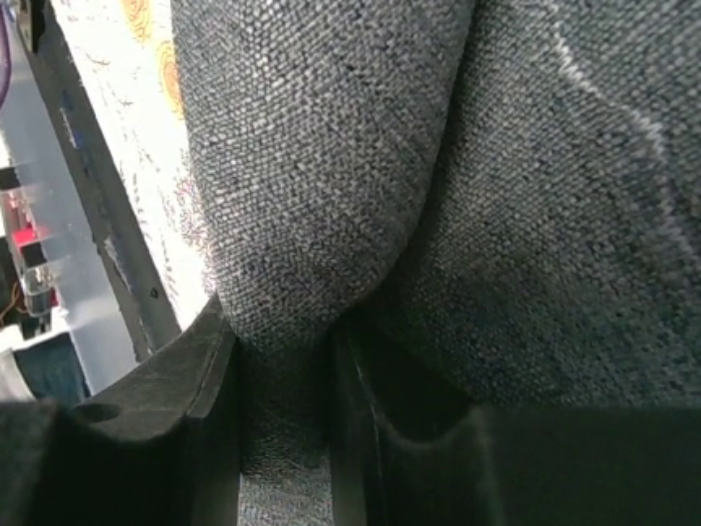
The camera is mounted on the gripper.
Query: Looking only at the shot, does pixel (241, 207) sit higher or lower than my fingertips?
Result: higher
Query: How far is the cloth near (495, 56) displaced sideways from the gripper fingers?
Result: 2.9 centimetres to the right
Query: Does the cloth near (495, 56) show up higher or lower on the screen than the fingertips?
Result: higher
